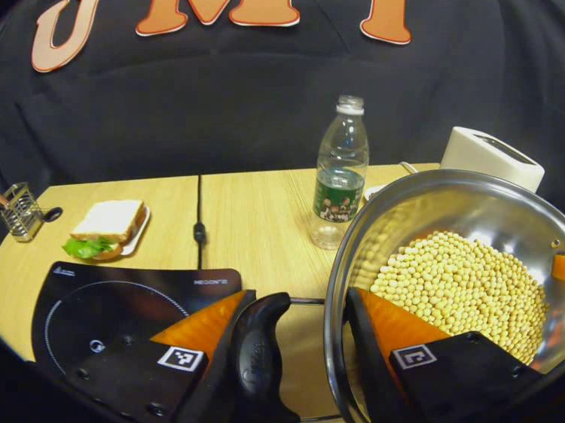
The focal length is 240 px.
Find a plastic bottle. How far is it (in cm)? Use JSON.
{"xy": [343, 152], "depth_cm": 26.9}
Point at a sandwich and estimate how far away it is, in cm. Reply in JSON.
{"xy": [102, 232], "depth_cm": 25.5}
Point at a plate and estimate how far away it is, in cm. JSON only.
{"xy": [132, 242], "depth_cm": 28.9}
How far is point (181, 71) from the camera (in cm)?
39.7
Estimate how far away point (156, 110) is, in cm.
42.9
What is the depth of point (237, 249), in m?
0.33
